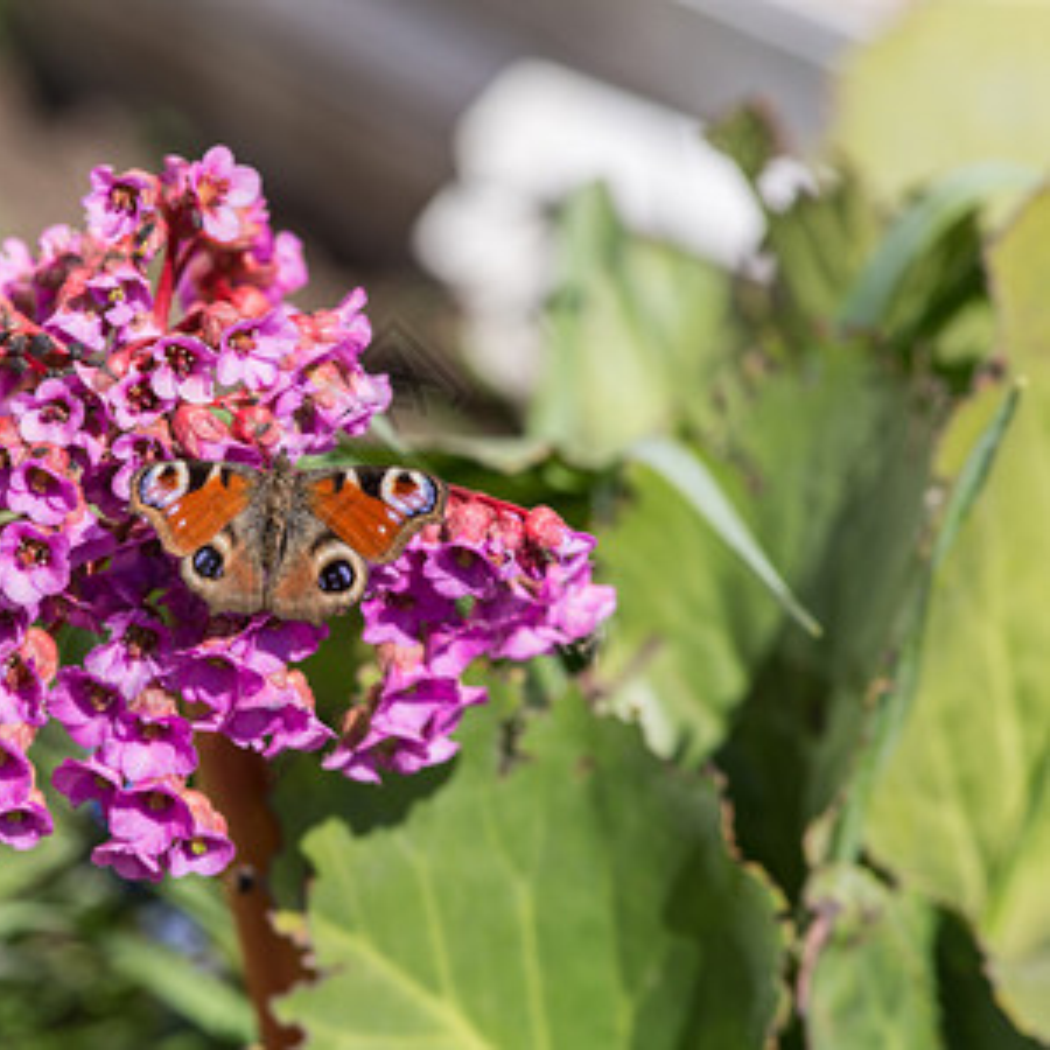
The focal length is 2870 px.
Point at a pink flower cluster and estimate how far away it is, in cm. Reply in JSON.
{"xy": [96, 568], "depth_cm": 46.8}
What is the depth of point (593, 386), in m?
0.72
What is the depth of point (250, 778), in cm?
51.4
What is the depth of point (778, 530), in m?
0.58
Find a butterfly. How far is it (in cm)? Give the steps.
Location: (285, 530)
Edge pixels: (134, 509), (439, 519)
Size in pixels = √((439 − 134)² + (519 − 509)²) = 305 px
True size ≈ 4.8 cm
Distance = focal length × true size ÷ size in pixels = 2870 × 4.8 ÷ 305 = 45.2 cm
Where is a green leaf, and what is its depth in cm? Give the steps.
Location: (824, 547)
Edge pixels: (740, 841), (845, 351)
Size in pixels = √((845 − 740)² + (841 − 351)²) = 501 px
True size ≈ 10.1 cm
Distance = focal length × true size ÷ size in pixels = 2870 × 10.1 ÷ 501 = 57.9 cm
